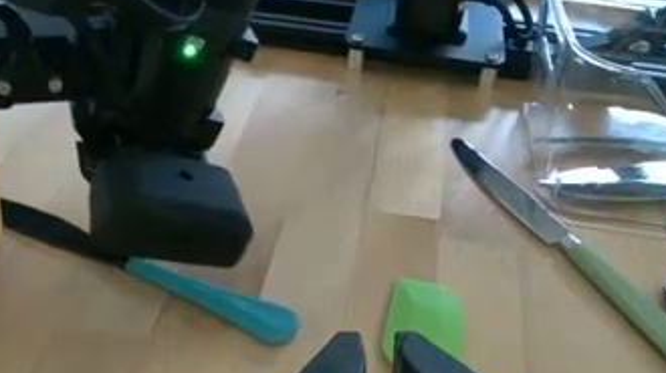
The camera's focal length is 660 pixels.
Give the depth of pixel (549, 166) relative to the camera. (in meters) Reply in plain English.
0.458 m from the camera.
For this image, determine the depth of pixel (588, 226). (in meters) Reply in plain English.
Depth: 0.413 m.
Compare the depth of pixel (152, 240) and pixel (41, 204); which is closer to the camera? Reply in plain English.
It's pixel (152, 240).
Hey, which is nearer the camera, pixel (509, 357) or pixel (331, 107)? Reply in plain English.
Pixel (509, 357), by the look of it.
Pixel (382, 170) — depth, in meters? Reply in plain English.
Roughly 0.443 m from the viewpoint.
Measure the straight-line distance from pixel (331, 107) to pixel (549, 166). (in meters) Reply in plain English.
The distance is about 0.163 m.
